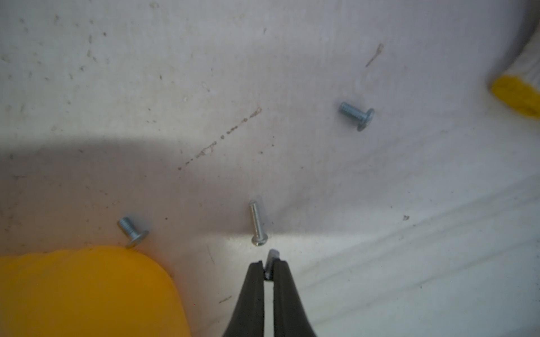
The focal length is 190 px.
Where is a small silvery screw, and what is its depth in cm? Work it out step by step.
Location: (259, 238)
Endpoints: (257, 204), (260, 245)
Span in pixels = sqrt((260 - 257)^2 + (245 - 204)^2) = 41 px
Physical span ≈ 2.4 cm
Distance = focal length * physical span / span in pixels = 190 * 2.4 / 41 = 11.1 cm
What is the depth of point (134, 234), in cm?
11.1
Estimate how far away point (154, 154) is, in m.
0.104
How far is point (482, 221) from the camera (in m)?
0.121
